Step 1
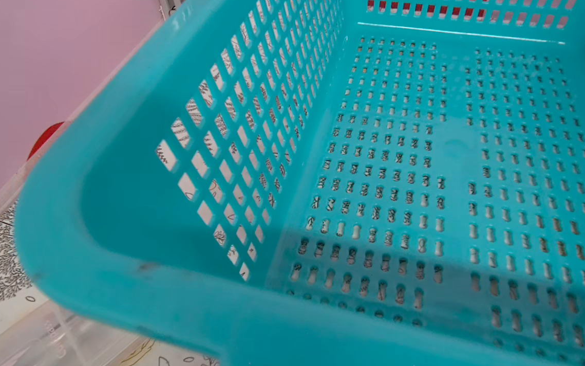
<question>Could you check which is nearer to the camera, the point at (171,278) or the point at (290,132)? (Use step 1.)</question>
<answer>point at (171,278)</answer>
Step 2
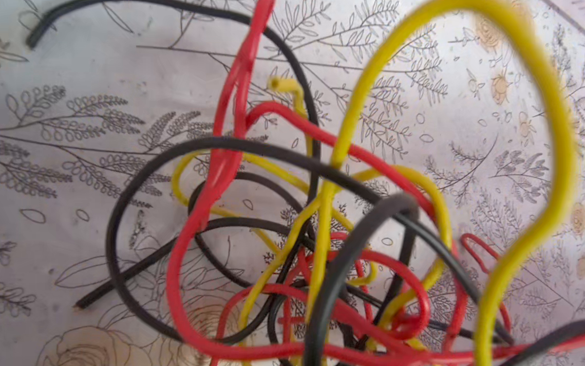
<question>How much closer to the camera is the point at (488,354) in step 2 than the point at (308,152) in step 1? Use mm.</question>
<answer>159</answer>
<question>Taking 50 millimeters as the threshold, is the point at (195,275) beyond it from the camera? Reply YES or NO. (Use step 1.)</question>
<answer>YES.</answer>
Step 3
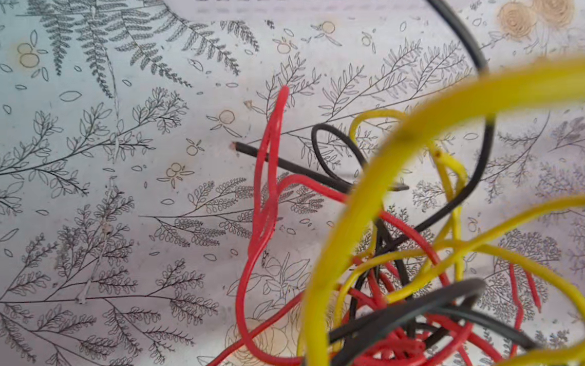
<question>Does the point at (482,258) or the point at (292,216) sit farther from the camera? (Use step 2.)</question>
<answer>point at (482,258)</answer>
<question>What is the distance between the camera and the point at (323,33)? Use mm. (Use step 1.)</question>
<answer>266</answer>
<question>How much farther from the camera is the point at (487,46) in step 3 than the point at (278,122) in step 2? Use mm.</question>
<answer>96</answer>
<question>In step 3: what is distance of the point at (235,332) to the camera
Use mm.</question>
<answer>185</answer>
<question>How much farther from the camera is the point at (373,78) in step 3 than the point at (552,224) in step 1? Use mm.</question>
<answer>47</answer>
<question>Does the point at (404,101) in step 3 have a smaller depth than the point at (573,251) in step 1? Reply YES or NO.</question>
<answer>NO.</answer>
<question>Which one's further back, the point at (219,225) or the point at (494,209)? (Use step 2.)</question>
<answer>point at (494,209)</answer>
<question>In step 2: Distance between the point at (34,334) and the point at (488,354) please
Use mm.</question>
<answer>131</answer>
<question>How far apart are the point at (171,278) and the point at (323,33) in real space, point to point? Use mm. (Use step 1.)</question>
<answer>235</answer>
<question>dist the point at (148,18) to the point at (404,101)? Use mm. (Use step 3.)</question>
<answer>163</answer>
